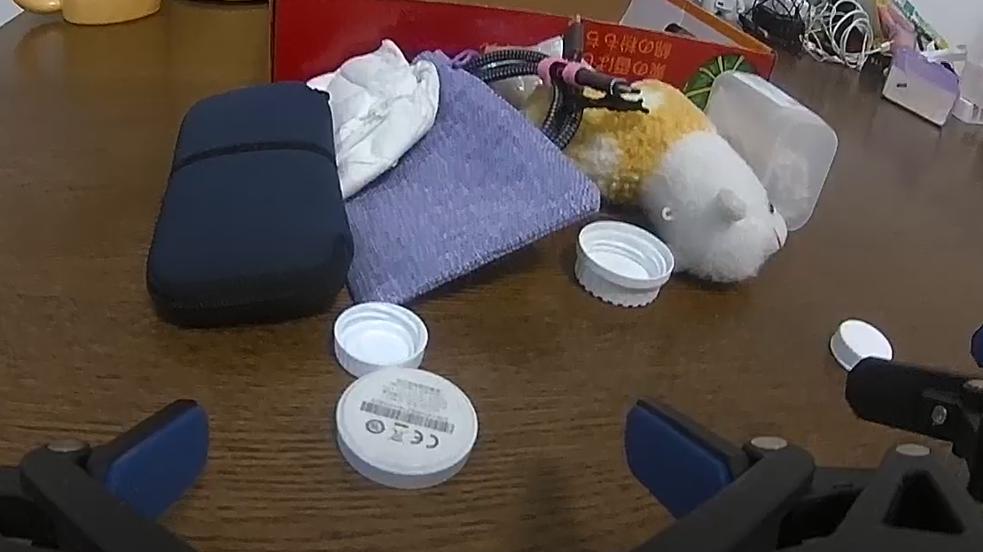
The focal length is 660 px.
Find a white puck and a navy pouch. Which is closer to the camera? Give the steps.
White puck: pixel (404, 423), depth ≈ 18.0 cm
Navy pouch: pixel (252, 239), depth ≈ 21.6 cm
Comparison: 18.0 < 21.6
Answer: white puck
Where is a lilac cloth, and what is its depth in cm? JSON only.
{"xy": [483, 188], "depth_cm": 26.0}
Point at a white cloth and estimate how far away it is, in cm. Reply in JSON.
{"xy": [379, 96], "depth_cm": 30.6}
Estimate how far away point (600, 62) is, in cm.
37.9
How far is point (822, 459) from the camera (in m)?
0.192
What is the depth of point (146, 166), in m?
0.303
